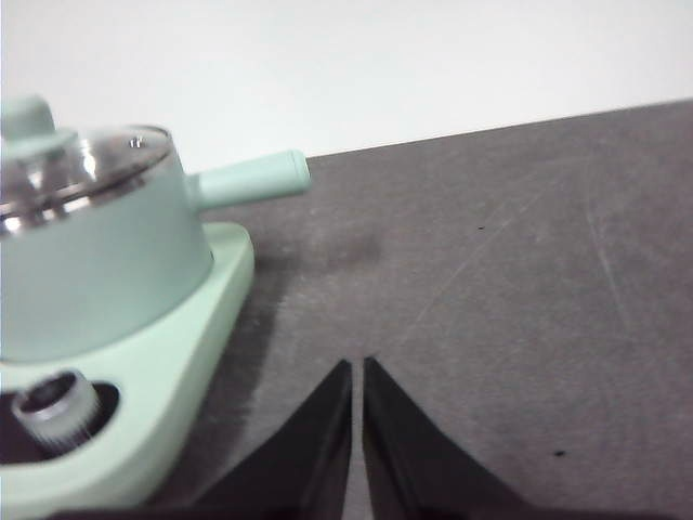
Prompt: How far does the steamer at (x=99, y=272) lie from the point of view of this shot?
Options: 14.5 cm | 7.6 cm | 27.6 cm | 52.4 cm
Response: 27.6 cm

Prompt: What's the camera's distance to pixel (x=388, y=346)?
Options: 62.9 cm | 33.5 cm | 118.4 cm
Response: 33.5 cm

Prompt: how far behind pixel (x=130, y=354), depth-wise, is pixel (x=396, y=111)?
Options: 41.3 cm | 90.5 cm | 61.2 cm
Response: 41.3 cm

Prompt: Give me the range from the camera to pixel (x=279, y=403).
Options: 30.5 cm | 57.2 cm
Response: 30.5 cm

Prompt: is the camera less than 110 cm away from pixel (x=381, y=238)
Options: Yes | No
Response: Yes

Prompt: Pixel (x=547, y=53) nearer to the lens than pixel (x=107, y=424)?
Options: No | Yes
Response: No

